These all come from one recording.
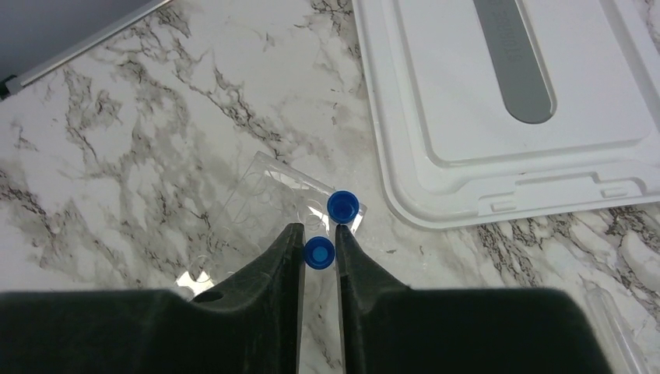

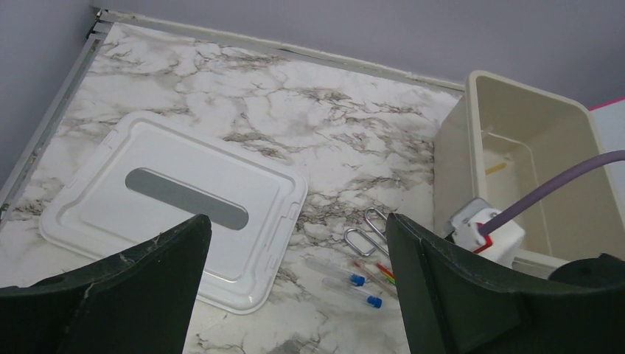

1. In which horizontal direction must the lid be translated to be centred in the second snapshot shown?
Right.
